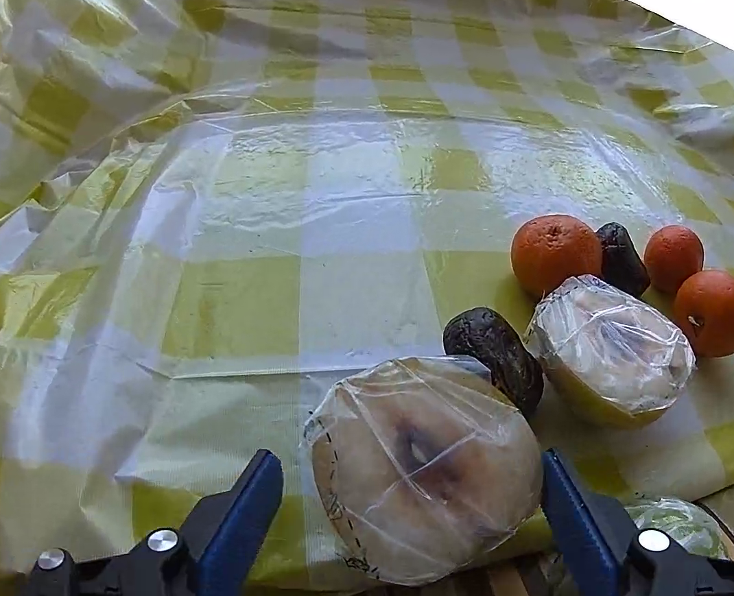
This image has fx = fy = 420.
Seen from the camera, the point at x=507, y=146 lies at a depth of 12 inches.
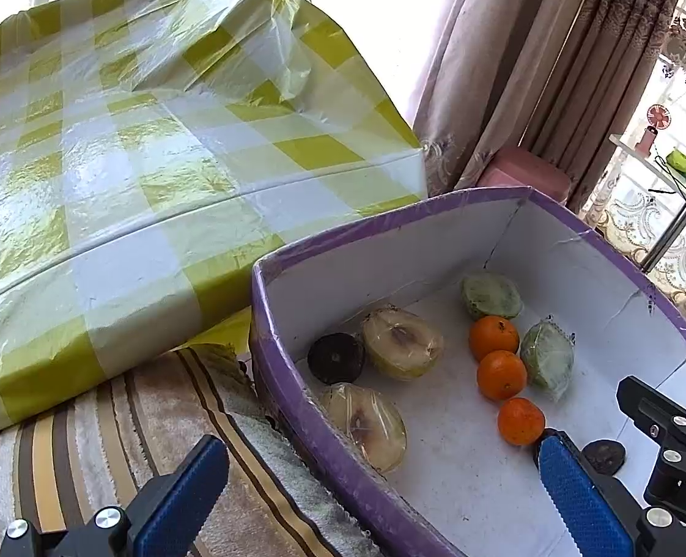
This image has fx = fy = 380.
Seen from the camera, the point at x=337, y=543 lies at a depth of 4 inches.
